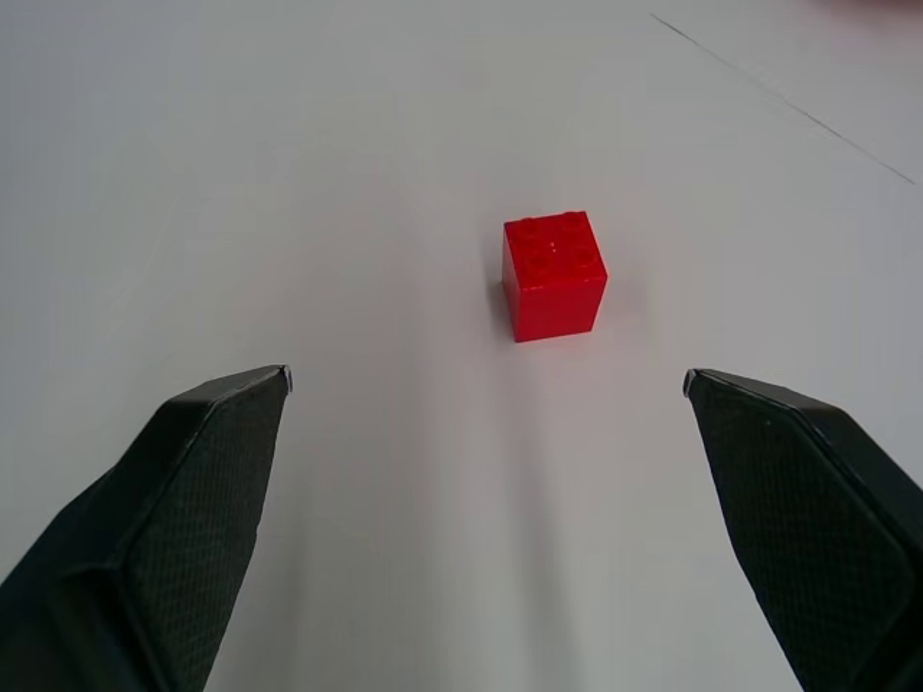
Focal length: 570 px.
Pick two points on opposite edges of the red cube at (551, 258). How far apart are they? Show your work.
Real span ≈ 4.6 cm
Endpoints: (546, 216), (563, 336)
Span in pixels = √((563 - 546)² + (336 - 216)²) = 121 px
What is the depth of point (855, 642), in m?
0.060
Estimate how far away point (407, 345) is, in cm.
22.8
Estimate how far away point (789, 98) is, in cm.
28.8
